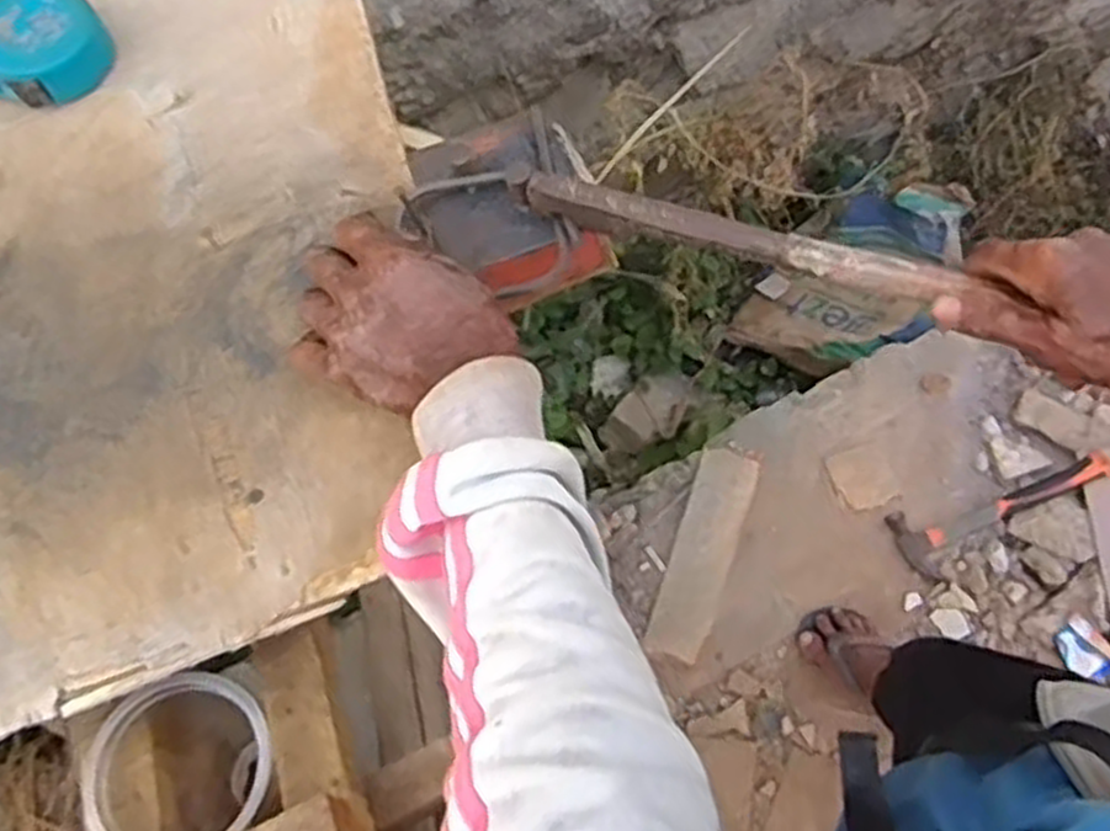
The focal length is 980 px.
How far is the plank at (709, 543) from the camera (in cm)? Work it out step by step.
Edges: (736, 451), (671, 660)
True size ≈ 34.1 cm
Apparent size = √((736 − 671)² + (660 − 451)²) = 219 px
Depth = focal length × true size ÷ apparent size = 980 × 34.1 ÷ 219 = 152.6 cm
